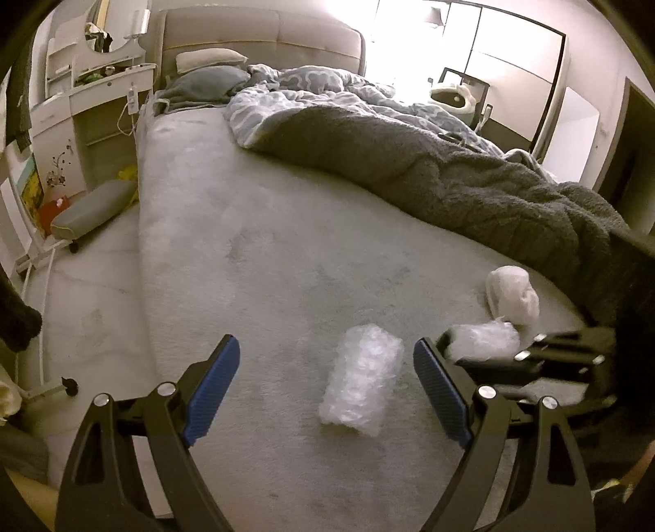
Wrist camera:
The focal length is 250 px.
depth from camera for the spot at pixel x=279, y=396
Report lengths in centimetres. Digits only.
13.7
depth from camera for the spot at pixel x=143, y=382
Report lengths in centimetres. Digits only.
45.8
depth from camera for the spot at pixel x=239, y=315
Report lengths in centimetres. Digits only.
17.3
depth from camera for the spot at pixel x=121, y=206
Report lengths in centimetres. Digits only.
85.7
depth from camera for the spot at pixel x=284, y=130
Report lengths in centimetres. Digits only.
31.4
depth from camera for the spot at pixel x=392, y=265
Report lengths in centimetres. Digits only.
23.3
